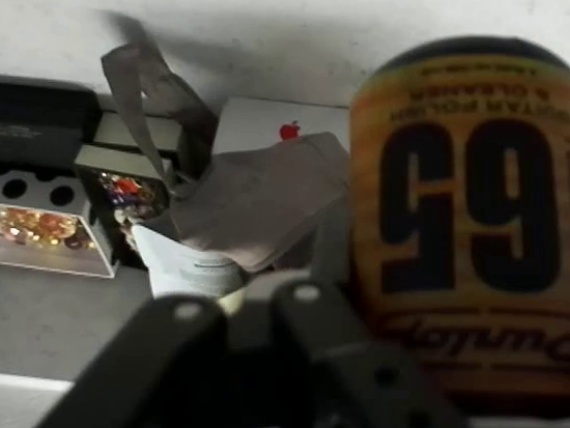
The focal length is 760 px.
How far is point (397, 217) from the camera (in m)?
0.134
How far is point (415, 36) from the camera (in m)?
0.443
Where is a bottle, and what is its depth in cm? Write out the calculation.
Position in the image: (483, 198)
Edge pixels: (467, 38), (489, 404)
Span in pixels = sqrt((489 - 467)**2 + (404 - 38)**2) = 367 px
Actual span ~ 6.7 cm
Distance from the camera = focal length * actual span / span in pixels = 760 * 6.7 / 367 = 13.9 cm
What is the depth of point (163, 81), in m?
0.497
